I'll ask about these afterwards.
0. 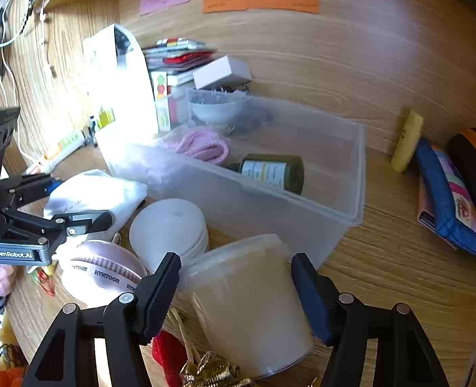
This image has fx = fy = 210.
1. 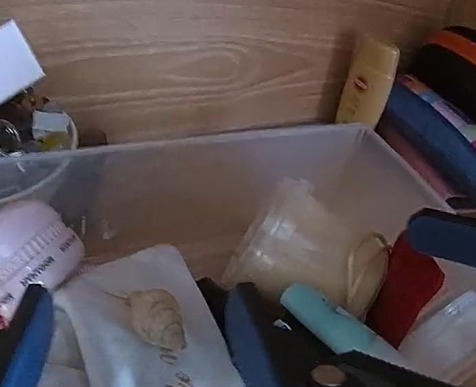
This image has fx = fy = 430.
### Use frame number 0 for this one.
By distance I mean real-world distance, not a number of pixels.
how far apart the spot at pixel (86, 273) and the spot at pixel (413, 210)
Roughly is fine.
around 34cm

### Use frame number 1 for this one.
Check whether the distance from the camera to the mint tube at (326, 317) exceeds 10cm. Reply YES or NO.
YES

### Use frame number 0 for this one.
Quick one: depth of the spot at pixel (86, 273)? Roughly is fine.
around 9cm

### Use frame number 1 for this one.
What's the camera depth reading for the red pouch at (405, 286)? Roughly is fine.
around 17cm

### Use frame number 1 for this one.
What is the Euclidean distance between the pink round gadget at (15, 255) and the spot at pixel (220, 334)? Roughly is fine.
around 9cm

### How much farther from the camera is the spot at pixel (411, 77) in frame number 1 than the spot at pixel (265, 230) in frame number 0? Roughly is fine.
23cm

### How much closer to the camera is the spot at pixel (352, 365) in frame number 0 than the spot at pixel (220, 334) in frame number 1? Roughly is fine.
13cm

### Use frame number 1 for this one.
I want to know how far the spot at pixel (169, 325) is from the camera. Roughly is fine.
around 14cm

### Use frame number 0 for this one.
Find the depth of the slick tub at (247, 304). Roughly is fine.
around 8cm

